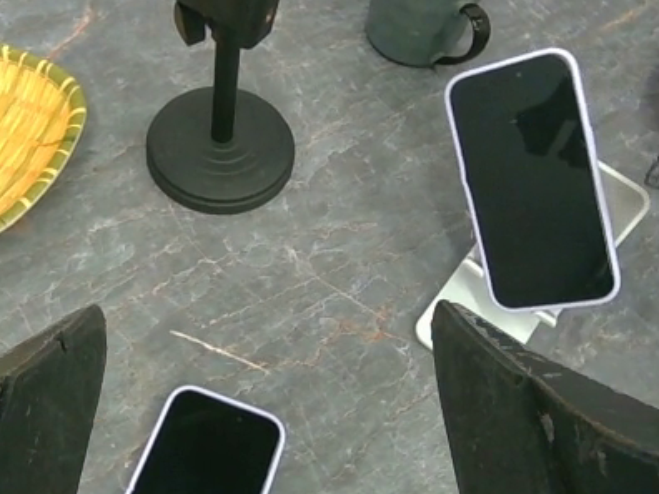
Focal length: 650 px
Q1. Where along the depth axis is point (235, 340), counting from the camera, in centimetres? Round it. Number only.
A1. 42

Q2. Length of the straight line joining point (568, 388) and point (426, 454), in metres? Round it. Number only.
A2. 0.33

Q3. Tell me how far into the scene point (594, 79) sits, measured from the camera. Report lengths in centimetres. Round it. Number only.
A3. 61

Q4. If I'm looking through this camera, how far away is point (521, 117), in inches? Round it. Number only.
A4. 15

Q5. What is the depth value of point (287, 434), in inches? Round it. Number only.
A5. 16

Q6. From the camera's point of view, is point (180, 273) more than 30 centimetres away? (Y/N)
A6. Y.

